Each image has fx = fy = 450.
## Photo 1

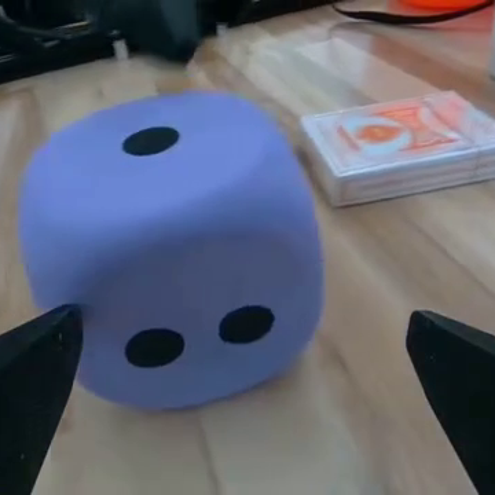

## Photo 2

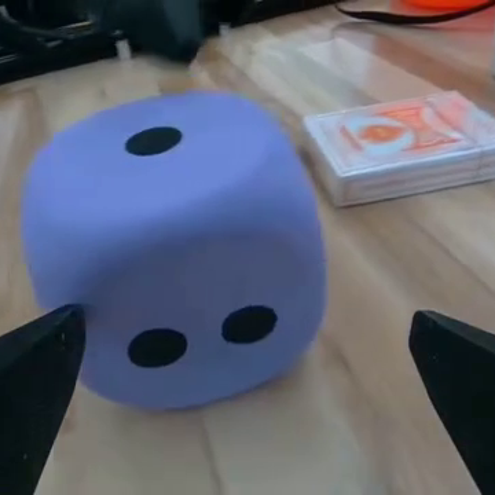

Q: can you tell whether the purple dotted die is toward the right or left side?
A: left
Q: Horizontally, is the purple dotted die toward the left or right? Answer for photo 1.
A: left
